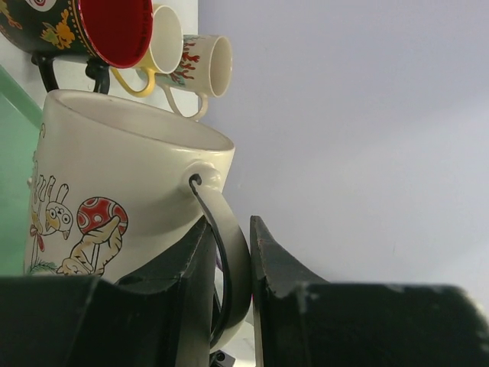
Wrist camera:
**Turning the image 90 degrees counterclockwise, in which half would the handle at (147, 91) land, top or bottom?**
Bottom.

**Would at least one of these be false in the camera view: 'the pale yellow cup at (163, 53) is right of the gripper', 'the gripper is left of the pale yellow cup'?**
Yes.

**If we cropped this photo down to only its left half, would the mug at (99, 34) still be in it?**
Yes.

